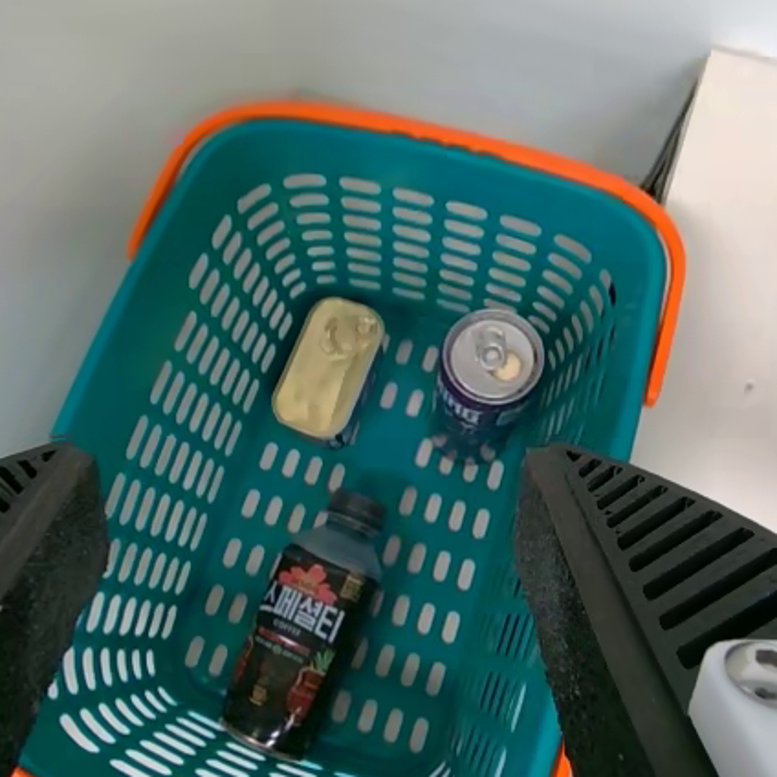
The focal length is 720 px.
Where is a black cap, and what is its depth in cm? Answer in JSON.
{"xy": [352, 504], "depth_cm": 46.8}
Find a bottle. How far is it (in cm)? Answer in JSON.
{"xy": [325, 581], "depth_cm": 44.1}
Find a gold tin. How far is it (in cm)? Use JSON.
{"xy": [325, 382], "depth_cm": 50.1}
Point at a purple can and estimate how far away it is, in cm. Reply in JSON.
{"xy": [492, 363], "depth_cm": 38.7}
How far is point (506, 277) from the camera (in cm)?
48.0
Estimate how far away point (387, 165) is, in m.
0.426
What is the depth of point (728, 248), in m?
0.412
